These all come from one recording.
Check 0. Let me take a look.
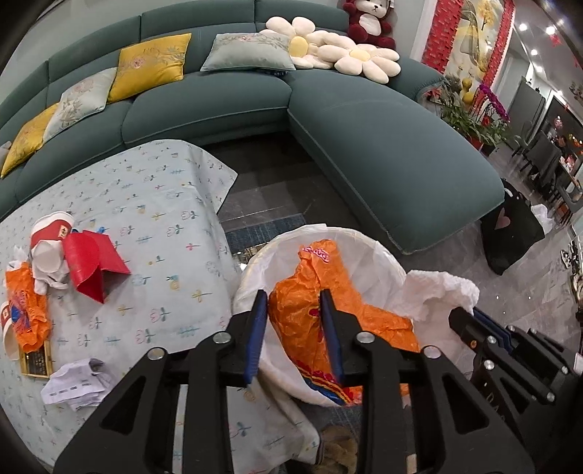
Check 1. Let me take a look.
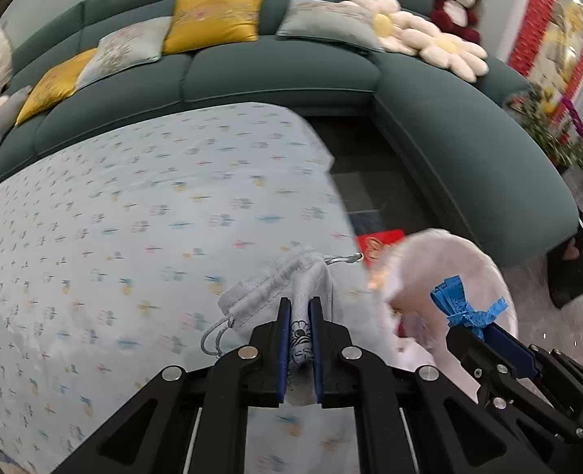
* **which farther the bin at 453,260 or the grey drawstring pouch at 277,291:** the bin
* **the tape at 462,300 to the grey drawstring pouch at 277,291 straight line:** 4.6 in
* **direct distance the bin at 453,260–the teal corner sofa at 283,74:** 29.3 in
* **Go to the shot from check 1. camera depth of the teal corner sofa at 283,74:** 27.7 in
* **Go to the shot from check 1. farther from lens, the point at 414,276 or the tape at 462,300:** the point at 414,276
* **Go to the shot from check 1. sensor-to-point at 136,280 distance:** 8.3 in
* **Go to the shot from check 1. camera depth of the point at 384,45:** 35.2 in
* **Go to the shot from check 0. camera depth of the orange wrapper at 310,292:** 4.4 in
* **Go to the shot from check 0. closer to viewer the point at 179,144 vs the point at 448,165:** the point at 179,144
